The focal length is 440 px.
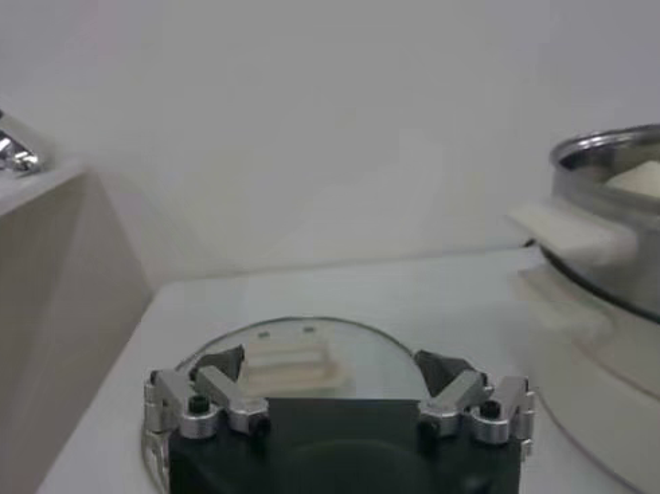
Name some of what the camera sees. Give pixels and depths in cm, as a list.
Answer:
- cover (288,363): 42.0 cm

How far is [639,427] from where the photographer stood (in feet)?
0.98

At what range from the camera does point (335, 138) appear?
0.62 m

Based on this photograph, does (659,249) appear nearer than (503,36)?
Yes

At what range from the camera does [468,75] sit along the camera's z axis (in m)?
0.60

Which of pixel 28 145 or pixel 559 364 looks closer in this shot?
pixel 559 364

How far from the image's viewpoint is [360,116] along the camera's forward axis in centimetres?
61.1

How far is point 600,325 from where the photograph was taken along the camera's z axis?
0.29 m

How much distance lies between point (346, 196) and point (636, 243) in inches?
16.90

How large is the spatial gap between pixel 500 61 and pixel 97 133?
1.825 ft

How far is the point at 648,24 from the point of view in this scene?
58.4 centimetres

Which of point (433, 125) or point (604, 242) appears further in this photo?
point (433, 125)

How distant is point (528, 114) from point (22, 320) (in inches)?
33.46

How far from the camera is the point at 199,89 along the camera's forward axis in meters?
0.59

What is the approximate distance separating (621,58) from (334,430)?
0.67 m

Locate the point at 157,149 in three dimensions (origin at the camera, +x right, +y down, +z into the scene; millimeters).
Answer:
(-243, -137, 614)

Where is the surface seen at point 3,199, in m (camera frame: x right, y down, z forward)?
(-0.345, -0.050, 0.451)

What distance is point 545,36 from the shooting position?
0.58 metres
